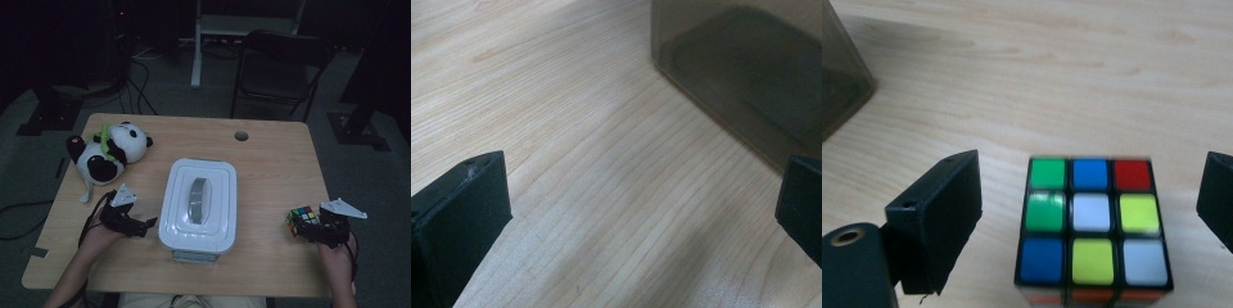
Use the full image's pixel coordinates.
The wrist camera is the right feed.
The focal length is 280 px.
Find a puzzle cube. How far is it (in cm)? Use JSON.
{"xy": [1089, 222], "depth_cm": 11.0}
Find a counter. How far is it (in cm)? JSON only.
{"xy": [1079, 77], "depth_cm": 24.6}
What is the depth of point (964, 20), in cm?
31.1
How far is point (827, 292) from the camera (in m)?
0.046
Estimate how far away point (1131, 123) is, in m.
0.213
